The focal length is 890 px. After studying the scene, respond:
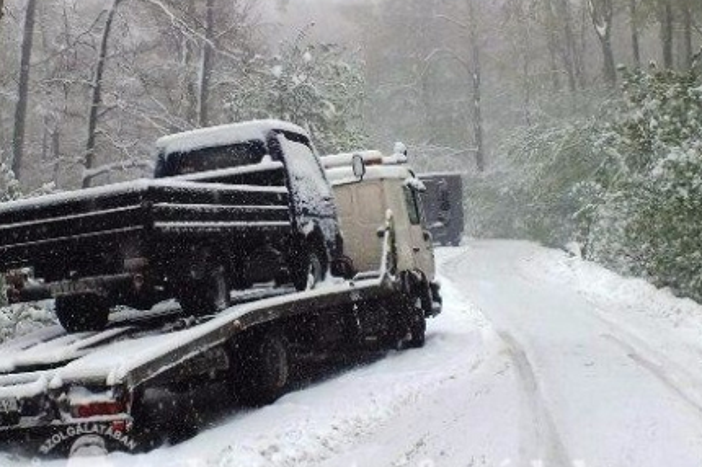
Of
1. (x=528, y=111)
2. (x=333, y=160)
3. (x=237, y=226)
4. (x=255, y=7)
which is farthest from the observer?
(x=528, y=111)

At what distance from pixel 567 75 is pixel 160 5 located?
28681mm

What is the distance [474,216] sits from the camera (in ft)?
160

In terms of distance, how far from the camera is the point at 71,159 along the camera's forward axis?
22.1 metres

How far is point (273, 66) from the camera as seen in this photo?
80.8ft

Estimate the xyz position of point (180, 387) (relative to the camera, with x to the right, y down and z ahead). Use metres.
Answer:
(-1.44, 1.30, 7.51)

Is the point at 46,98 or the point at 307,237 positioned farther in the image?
the point at 46,98

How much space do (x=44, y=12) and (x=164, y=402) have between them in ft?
86.3

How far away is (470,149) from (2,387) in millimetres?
46720

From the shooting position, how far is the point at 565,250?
1317 inches

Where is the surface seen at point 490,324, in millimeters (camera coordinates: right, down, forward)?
(2354, 1526, 15168)

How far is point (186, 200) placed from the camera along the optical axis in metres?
7.66

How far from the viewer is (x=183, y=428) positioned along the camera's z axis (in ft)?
25.2

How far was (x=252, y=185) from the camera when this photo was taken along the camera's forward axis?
9.67 m

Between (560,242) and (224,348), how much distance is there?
1185 inches

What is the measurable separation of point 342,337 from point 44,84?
51.3 feet

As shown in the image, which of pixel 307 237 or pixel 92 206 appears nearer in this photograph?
pixel 92 206

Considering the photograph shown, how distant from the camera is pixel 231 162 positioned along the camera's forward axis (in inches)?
411

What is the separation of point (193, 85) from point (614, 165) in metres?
12.0

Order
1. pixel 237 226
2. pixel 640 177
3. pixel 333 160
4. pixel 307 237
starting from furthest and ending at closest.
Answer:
pixel 640 177 > pixel 333 160 > pixel 307 237 > pixel 237 226

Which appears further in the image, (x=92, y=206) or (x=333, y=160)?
(x=333, y=160)

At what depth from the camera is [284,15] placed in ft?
111

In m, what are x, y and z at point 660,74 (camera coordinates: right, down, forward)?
(6.03, -3.11, 17.43)
